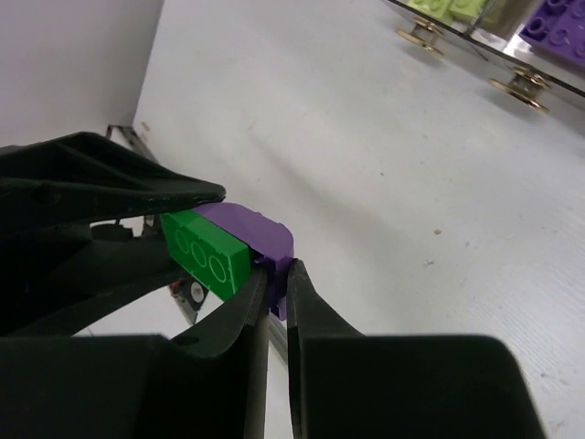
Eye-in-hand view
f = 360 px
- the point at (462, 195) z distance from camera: 281 mm
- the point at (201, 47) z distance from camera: 491 mm
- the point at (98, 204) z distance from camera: 151 mm
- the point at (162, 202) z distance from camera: 167 mm
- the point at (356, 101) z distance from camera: 337 mm
